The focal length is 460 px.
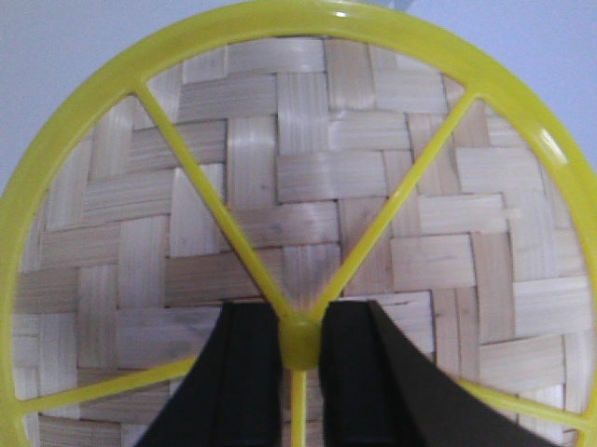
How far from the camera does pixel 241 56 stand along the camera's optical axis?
144mm

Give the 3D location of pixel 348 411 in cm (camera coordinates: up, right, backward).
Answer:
(-3.4, 0.9, -8.0)

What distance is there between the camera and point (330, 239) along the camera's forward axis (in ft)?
0.428

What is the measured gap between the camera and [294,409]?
118mm

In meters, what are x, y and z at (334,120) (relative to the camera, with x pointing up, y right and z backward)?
(0.028, 0.012, -0.139)

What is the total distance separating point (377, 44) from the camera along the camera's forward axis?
145 millimetres

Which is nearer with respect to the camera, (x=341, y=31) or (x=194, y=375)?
(x=194, y=375)

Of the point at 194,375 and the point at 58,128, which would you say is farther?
the point at 58,128

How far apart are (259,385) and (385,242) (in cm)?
6.4

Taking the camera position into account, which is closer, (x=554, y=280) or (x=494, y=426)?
(x=494, y=426)

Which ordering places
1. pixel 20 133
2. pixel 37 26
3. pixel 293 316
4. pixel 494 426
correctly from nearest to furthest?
pixel 494 426
pixel 293 316
pixel 20 133
pixel 37 26

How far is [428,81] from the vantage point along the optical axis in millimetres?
146

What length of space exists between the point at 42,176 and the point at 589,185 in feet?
0.540

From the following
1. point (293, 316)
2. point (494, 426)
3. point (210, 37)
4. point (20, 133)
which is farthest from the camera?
point (20, 133)

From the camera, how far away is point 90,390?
4.95 inches

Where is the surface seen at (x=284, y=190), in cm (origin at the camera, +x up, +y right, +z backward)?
(0.6, -0.3, -13.2)

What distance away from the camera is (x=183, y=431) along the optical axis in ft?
0.233

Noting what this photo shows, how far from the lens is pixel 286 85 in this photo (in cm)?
14.1

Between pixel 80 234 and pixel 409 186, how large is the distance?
0.319ft

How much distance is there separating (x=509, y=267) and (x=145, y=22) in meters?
0.329

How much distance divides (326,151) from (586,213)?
0.083 meters

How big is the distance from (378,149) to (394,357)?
0.228 feet

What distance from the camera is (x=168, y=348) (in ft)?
0.408
